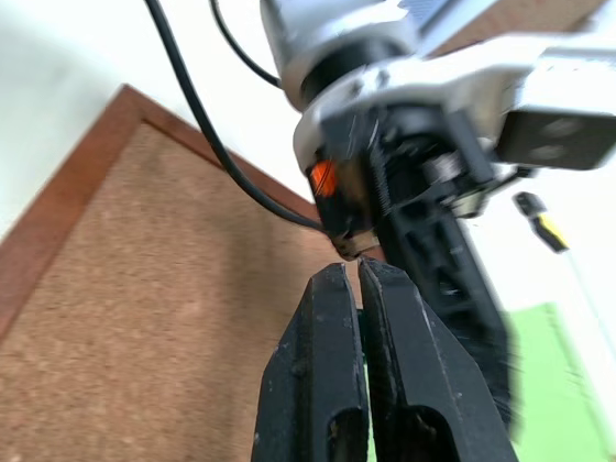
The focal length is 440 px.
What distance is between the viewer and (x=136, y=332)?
17.0 centimetres

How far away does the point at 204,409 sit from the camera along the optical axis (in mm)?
172

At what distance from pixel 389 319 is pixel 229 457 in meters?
0.130

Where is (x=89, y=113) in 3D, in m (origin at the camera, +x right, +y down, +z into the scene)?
(-0.112, -0.060, 0.222)

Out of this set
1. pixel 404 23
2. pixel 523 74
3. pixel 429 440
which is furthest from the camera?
pixel 404 23

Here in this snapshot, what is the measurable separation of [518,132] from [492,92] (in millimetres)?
17

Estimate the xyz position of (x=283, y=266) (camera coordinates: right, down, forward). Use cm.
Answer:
(-1.4, 2.1, 24.6)

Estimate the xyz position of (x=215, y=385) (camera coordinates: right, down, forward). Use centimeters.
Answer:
(-3.8, 6.5, 18.1)

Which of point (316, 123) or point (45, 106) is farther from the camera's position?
point (45, 106)

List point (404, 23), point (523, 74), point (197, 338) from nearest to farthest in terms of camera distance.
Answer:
point (523, 74), point (404, 23), point (197, 338)

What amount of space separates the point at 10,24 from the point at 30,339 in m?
0.170

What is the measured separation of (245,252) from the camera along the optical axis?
0.764ft

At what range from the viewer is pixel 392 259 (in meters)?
0.132

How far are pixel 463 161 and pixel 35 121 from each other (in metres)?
0.190

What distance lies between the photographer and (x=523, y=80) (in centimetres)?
13.3

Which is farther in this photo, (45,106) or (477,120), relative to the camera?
(45,106)

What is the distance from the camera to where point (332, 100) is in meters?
0.142

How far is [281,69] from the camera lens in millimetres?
174

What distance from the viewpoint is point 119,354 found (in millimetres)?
162

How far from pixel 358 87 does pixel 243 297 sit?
0.120m

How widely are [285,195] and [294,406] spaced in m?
0.222

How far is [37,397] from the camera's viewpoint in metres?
0.138

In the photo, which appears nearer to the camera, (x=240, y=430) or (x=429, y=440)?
(x=429, y=440)
